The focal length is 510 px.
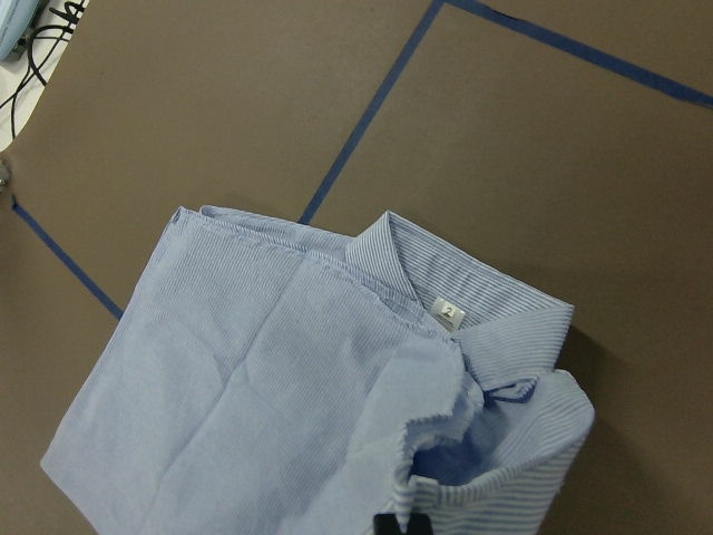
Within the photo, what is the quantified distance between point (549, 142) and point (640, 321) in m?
0.135

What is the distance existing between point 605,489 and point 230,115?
0.424 m

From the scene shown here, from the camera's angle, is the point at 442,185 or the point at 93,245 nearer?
the point at 442,185

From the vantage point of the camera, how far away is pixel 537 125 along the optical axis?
14.49 inches

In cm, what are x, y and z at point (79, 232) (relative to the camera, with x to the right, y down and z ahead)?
(-29.6, -3.6, 54.7)

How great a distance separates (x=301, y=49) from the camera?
18.10 inches

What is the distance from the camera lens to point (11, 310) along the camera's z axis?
57.8 centimetres

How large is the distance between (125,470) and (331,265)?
275mm

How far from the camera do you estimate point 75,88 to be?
1.910 ft

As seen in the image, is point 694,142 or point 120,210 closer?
point 694,142

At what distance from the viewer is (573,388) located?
29.4 centimetres

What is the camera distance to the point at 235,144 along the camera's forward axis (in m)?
0.475

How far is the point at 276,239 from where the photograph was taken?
1.417 feet

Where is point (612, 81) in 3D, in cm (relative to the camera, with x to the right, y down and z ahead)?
(17.4, -12.6, 35.2)

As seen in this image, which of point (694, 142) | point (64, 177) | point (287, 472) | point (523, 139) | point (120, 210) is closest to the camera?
point (694, 142)

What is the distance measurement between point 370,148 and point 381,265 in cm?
9.9

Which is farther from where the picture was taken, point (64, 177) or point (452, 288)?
point (64, 177)

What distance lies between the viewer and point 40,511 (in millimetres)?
519

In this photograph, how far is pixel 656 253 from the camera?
12.90 inches

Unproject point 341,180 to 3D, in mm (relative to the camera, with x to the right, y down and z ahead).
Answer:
(-14, -71, 425)

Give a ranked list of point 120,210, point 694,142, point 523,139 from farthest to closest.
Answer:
point 120,210 > point 523,139 > point 694,142

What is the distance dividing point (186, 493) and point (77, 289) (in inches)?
9.59

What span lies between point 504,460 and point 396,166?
0.745 feet
